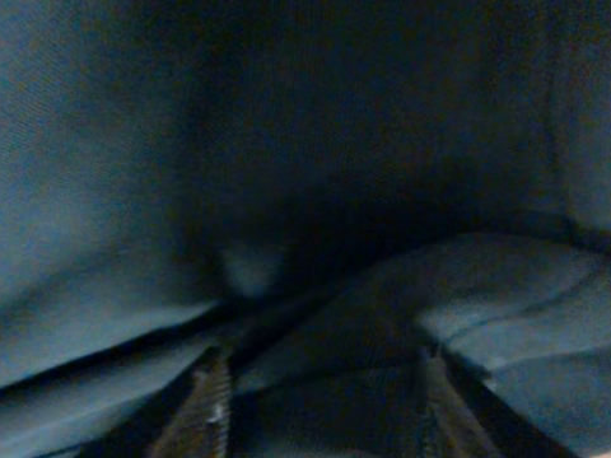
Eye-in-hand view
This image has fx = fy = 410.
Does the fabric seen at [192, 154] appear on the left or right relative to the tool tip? Left
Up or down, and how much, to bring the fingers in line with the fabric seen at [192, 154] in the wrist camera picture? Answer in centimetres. Up: 4.5 centimeters
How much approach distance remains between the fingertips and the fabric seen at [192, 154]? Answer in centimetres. 2.8 centimeters
